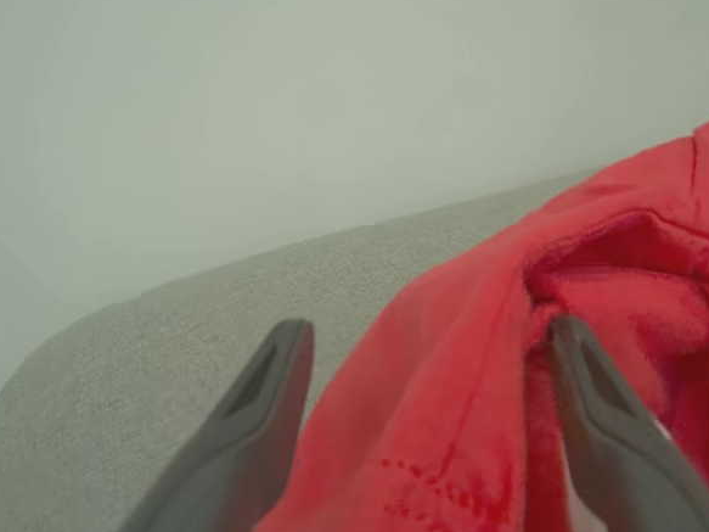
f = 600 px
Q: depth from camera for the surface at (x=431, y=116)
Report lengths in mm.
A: It's roughly 420 mm from the lens.
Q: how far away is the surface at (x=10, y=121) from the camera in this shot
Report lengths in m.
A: Around 0.354 m.
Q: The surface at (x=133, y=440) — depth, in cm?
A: It's roughly 22.9 cm from the lens.
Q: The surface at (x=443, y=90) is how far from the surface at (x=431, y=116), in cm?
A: Around 1.9 cm.
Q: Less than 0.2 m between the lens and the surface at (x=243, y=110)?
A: no
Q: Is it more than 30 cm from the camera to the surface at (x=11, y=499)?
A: no
